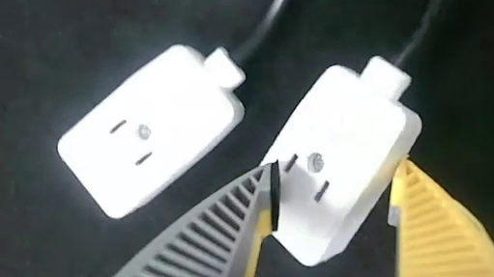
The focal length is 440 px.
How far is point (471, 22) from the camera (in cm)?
12.4
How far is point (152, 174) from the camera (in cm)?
12.5
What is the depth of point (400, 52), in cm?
12.8
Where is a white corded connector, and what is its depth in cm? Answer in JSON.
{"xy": [175, 109], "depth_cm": 12.4}
